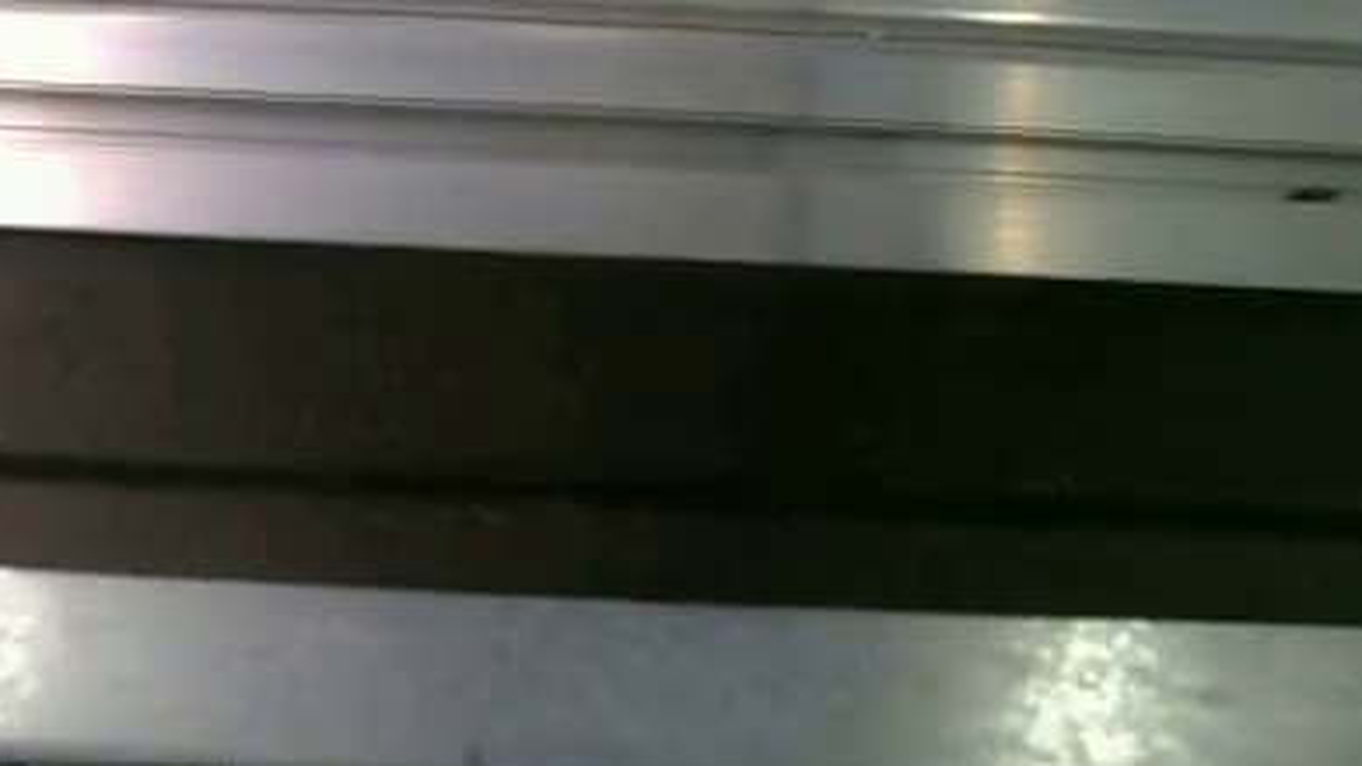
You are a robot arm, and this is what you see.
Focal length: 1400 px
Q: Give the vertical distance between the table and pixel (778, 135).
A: 0.0cm
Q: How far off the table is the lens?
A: 22.8cm
